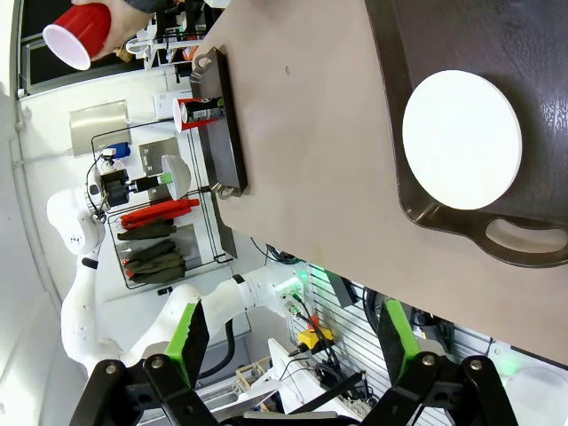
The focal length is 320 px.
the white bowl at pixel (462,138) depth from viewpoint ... 22.2 centimetres.
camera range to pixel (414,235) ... 36.6 centimetres.
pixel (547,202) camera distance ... 21.1 centimetres.
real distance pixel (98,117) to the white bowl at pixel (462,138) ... 451.8 centimetres.
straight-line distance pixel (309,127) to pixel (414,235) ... 24.4 centimetres.
